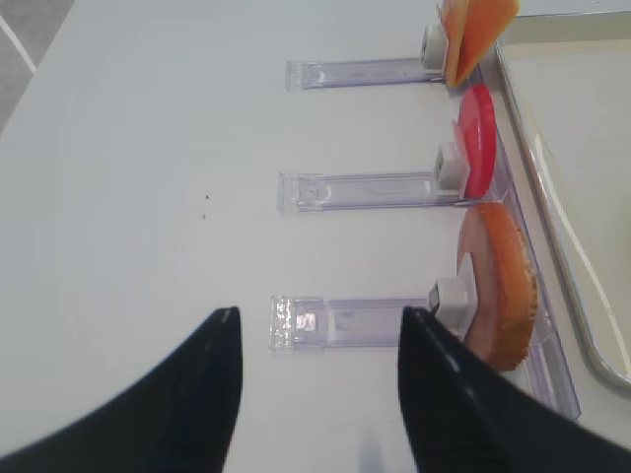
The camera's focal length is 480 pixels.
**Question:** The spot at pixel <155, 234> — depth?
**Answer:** 405 mm

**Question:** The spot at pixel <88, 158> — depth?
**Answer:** 464 mm

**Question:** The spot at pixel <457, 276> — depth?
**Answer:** 322 mm

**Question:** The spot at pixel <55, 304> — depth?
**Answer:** 376 mm

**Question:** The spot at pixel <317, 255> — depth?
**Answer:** 374 mm

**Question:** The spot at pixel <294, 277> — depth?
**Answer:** 366 mm

